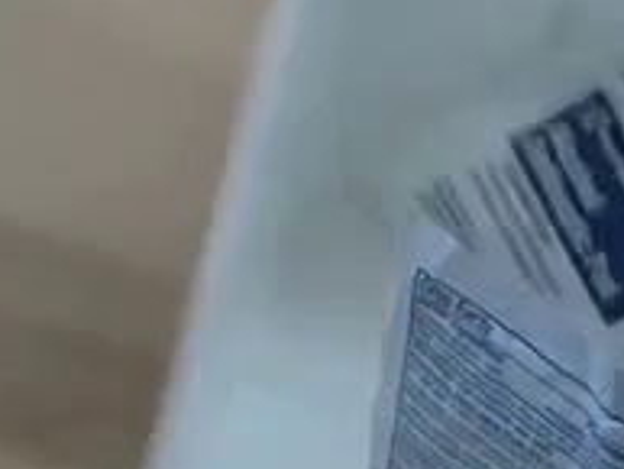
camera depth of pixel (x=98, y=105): 7.4 inches.
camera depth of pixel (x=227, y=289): 7.4 inches.
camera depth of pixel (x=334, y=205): 7.3 inches.
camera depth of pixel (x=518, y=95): 7.1 inches.
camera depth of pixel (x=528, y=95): 7.1 inches.
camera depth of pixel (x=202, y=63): 7.4 inches.
